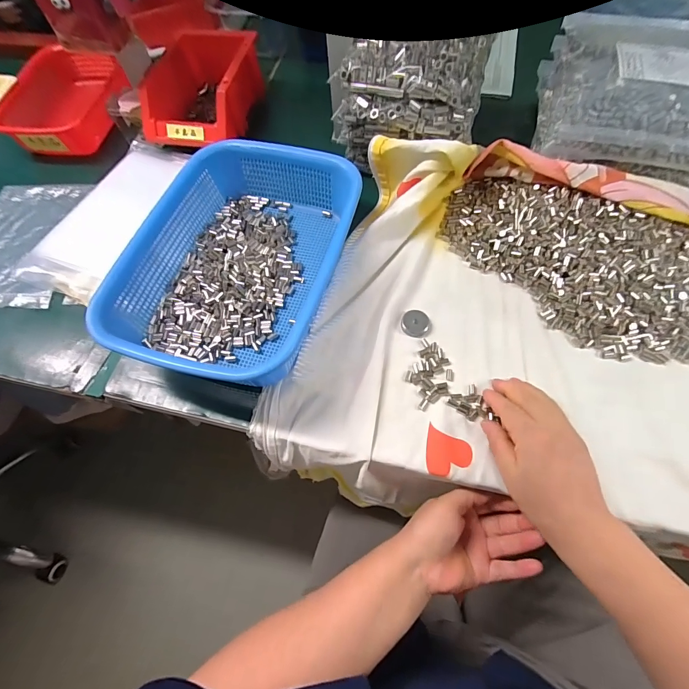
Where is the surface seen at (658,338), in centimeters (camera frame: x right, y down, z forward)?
(32.1, -0.6, 38.4)

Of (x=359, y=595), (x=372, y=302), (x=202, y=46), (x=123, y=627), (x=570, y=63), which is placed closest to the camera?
(x=359, y=595)

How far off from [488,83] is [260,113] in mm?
362

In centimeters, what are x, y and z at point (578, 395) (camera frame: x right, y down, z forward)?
(22.6, 4.9, 36.3)

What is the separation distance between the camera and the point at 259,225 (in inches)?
18.41

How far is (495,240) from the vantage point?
1.443 feet

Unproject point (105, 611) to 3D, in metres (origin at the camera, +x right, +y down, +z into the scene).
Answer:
(-0.668, 0.747, 1.051)

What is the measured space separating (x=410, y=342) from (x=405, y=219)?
0.147m

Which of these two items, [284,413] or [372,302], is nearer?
[284,413]

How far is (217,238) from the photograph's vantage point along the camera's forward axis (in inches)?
17.85

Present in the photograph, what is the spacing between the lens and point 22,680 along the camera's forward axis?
0.962 metres

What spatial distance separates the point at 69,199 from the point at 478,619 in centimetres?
77.2

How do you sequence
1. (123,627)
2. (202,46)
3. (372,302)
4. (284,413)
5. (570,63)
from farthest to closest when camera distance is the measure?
(123,627), (202,46), (570,63), (372,302), (284,413)

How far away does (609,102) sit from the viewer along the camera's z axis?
1.315ft

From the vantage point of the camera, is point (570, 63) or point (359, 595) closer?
point (359, 595)

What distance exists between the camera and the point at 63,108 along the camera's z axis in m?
0.610

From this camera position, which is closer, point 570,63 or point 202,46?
point 570,63

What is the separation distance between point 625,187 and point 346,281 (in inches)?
13.13

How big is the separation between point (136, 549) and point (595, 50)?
57.08 inches

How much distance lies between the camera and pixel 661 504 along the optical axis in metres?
0.325

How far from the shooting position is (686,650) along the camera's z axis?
23.0cm

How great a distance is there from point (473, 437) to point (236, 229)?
1.181 ft

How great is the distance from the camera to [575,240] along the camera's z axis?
0.426m
